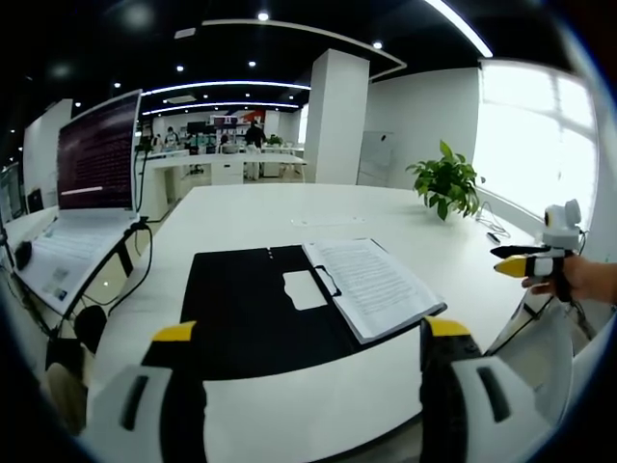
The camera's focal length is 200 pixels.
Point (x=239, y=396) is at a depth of 17.2 cm.
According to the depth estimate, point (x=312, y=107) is 284.4 cm from the camera.
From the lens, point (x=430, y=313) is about 32.2 cm away.
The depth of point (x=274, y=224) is 63.5 cm.
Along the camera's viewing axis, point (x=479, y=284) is 40.3 cm out.
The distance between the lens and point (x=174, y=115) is 494.3 cm.
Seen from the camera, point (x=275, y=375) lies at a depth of 21.0 cm.
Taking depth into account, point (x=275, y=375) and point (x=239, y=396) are 5.7 cm apart.
